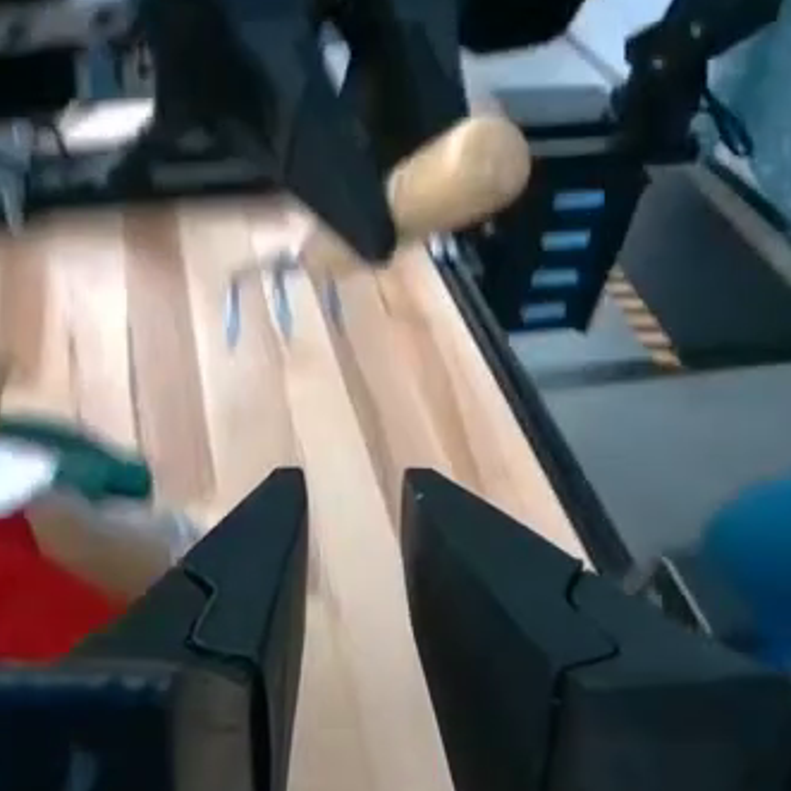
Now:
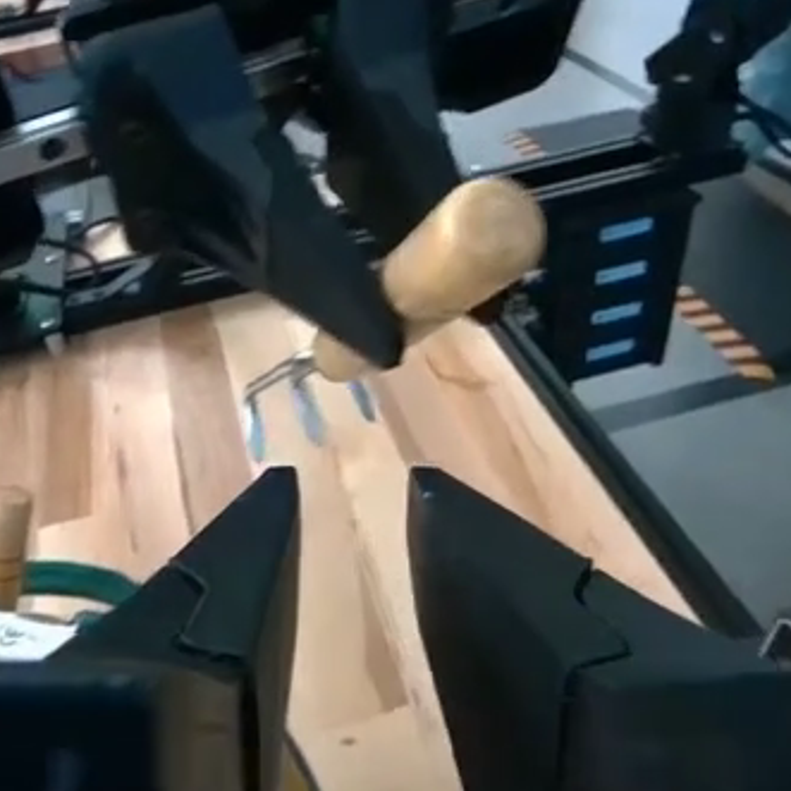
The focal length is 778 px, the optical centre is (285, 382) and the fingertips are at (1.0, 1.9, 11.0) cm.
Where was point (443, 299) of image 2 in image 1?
[437, 215]
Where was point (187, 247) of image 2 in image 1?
[210, 133]
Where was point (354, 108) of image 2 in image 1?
[383, 32]
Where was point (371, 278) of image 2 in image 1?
[377, 185]
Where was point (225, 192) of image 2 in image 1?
[259, 87]
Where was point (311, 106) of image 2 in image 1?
[342, 24]
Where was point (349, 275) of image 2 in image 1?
[356, 181]
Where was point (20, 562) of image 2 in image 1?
out of view
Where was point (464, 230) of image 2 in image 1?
[468, 155]
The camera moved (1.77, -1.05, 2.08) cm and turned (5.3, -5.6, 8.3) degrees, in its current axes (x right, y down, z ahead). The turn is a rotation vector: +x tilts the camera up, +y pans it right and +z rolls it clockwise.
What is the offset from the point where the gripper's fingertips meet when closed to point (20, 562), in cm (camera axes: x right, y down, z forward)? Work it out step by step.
Match in image 1: out of view, so can't triangulate
Estimated depth ≈ 25.6 cm
Right of the camera = (x − centre x) × depth ÷ focal length = (20 − 285) × 25.6 ÷ 778 = -8.7 cm
Down from the camera = (y − centre y) × depth ÷ focal length = (562 − 382) × 25.6 ÷ 778 = 5.9 cm
From the fingertips = (right, down, depth) − fingertips = (-8.7, 5.9, 25.6) − (1.0, 1.9, 11.0) = (-9.7, 4.0, 14.6) cm
Would the fingertips close on that exact spot? no
